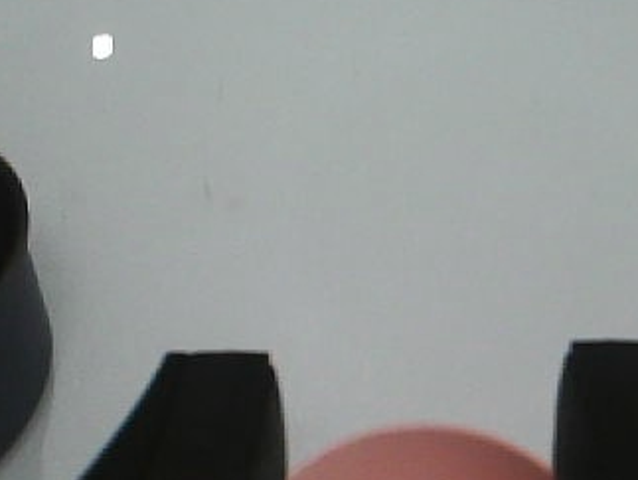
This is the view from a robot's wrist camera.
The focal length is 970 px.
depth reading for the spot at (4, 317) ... 398 millimeters
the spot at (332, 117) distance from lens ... 595 millimeters
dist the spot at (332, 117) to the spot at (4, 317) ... 258 millimeters
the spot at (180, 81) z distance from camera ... 628 millimeters
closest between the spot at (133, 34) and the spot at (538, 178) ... The spot at (538, 178)
